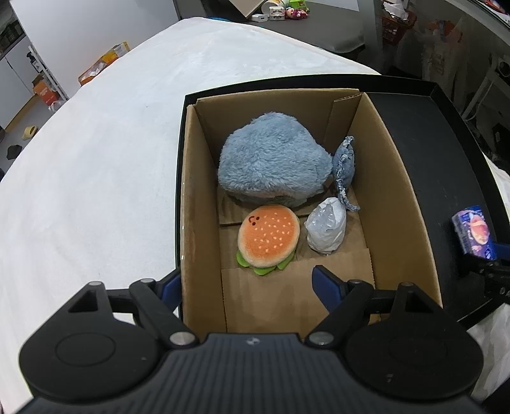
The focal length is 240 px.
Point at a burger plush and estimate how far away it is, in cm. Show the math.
Location: (268, 236)
Endpoints: (257, 273), (277, 204)
Size in pixels = sqrt((277 - 257)**2 + (273 - 204)**2) = 72 px
Real size ~ 6.2 cm
Depth = focal length * real size / size in pixels = 240 * 6.2 / 72 = 20.7 cm
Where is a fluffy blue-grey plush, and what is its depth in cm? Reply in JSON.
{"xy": [271, 160], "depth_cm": 17.3}
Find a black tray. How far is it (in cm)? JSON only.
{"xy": [448, 171], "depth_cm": 24.1}
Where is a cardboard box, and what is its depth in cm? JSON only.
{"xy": [385, 249], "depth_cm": 17.6}
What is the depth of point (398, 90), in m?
0.294
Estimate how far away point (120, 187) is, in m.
0.283
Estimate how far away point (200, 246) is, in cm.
16.1
